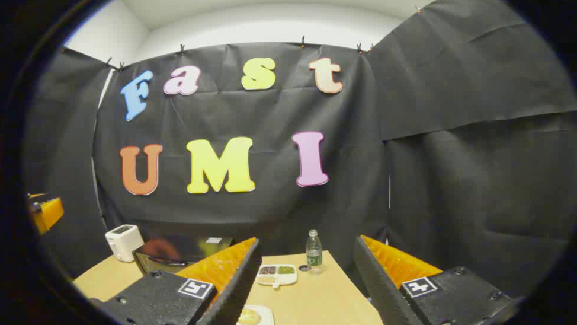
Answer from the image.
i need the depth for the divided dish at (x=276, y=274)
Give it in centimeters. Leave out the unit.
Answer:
66
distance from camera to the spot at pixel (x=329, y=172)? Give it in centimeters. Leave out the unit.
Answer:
103
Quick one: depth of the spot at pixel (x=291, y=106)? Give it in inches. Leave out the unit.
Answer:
40
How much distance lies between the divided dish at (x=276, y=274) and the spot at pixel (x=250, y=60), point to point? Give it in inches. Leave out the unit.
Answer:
51
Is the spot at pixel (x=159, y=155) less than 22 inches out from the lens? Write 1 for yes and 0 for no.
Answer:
0
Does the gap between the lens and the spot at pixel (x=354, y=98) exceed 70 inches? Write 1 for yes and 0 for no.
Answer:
0
